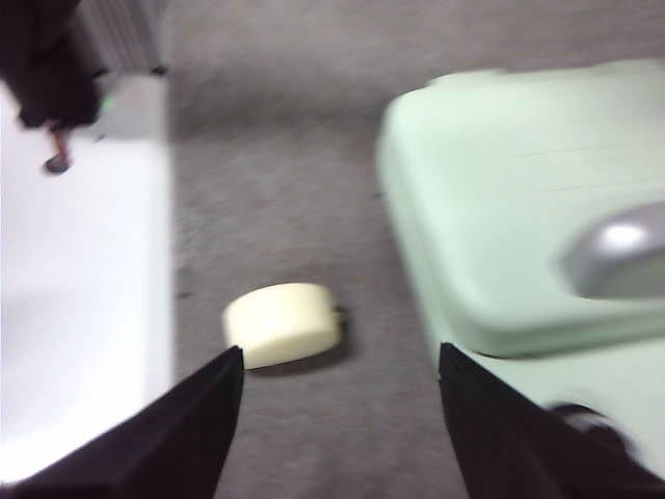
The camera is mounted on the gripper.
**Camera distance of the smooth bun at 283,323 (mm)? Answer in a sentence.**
The distance between the lens and the smooth bun at 283,323 is 251 mm.

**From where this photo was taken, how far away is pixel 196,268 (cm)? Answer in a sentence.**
The z-distance from the camera to pixel 196,268 is 31.1 cm.

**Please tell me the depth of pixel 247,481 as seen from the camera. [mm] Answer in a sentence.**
The camera is separated from pixel 247,481 by 244 mm.

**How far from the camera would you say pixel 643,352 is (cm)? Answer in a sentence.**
From the lens, pixel 643,352 is about 23.1 cm away.

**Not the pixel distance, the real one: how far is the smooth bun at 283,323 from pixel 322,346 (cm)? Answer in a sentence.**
As the crow flies, the smooth bun at 283,323 to pixel 322,346 is 3.4 cm.

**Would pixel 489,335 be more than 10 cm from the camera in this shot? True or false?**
true

